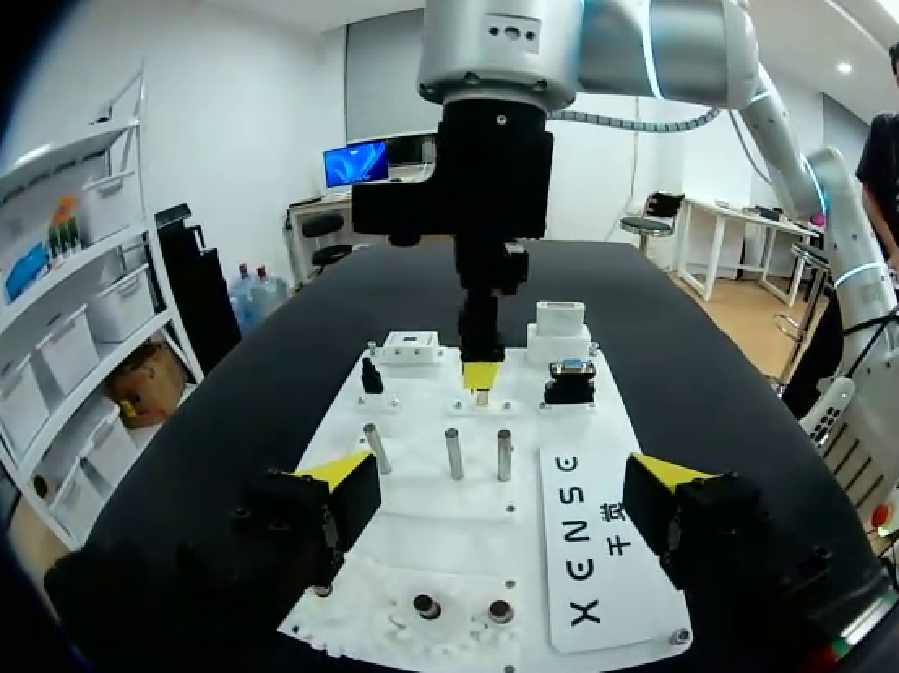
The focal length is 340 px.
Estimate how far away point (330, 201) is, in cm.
230.0
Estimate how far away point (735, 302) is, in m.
2.489
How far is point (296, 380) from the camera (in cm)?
31.3
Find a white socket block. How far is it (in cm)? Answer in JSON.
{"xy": [560, 318], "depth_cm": 31.5}
